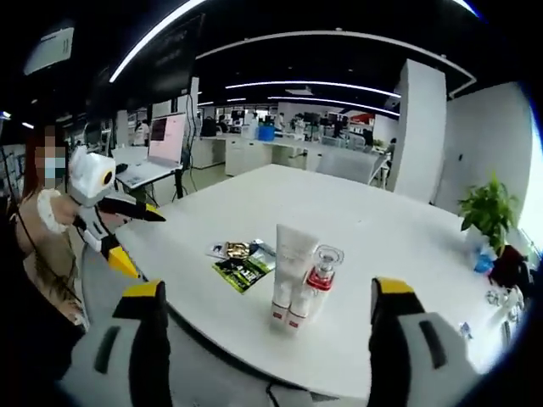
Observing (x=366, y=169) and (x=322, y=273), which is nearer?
(x=322, y=273)

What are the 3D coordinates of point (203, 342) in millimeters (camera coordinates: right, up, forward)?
(-115, -244, 225)

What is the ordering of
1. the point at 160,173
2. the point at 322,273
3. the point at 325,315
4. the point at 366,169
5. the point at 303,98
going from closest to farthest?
the point at 322,273, the point at 325,315, the point at 160,173, the point at 366,169, the point at 303,98

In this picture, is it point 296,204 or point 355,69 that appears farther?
point 355,69

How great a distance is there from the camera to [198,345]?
217mm

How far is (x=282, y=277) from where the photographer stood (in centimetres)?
24.3

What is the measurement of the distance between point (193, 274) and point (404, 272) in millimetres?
556

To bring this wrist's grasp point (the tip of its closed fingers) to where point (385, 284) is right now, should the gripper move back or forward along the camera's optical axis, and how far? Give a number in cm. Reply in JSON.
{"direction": "back", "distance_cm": 5.0}

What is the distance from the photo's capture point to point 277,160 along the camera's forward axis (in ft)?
11.350

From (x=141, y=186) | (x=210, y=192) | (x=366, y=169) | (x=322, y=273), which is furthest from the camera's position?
(x=366, y=169)

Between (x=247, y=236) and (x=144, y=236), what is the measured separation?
1.099 ft

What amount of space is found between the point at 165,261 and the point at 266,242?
0.921 ft

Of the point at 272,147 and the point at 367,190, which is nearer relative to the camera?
the point at 367,190

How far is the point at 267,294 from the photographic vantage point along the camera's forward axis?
13.01 inches

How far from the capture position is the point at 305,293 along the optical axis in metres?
0.209

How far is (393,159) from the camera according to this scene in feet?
7.930

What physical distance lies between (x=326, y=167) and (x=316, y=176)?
0.248 m

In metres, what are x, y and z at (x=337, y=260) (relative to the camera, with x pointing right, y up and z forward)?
(0.088, -0.075, 0.209)

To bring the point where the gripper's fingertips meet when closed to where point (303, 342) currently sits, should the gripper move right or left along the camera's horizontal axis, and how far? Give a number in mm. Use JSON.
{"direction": "right", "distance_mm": 47}

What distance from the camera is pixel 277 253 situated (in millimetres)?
242

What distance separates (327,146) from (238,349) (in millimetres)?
3386

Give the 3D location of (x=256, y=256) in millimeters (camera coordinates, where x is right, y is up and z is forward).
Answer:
(-30, -135, 434)

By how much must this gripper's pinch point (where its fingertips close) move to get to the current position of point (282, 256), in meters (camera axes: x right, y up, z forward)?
(0.008, -0.019, 0.110)

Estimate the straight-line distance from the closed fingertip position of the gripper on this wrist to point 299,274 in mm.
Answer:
118

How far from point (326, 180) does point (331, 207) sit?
1.297ft

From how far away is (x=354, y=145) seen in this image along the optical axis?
354.9cm

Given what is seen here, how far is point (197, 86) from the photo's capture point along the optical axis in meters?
3.853
